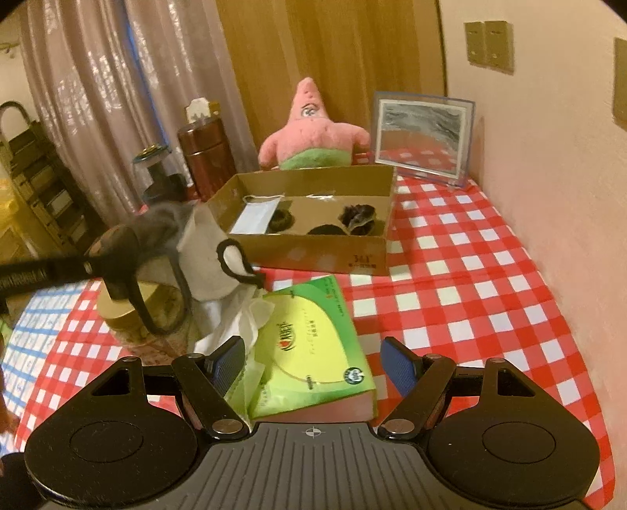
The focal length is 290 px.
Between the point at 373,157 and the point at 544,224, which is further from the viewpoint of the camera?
the point at 373,157

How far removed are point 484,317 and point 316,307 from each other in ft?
0.68

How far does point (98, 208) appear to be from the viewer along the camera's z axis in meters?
1.84

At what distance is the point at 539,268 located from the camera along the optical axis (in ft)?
1.09

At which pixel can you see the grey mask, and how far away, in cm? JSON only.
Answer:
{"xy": [165, 232], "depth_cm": 19.2}

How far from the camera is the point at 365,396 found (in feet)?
0.66

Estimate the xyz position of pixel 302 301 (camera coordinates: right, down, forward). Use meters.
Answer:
(-0.010, 0.027, 0.270)

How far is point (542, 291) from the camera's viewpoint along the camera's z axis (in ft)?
0.99

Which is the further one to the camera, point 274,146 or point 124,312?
point 274,146

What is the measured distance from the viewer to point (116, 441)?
43 mm

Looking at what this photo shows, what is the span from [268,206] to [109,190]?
1878mm

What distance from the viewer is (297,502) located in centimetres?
3.7

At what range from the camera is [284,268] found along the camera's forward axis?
1.417 ft

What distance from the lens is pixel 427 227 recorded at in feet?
1.45

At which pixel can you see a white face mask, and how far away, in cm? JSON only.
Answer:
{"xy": [257, 215], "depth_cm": 55.0}

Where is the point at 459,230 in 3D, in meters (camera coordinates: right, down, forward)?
(0.232, -0.065, 0.424)

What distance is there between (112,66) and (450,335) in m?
2.00

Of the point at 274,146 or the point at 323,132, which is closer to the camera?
the point at 323,132

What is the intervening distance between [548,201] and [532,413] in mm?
378
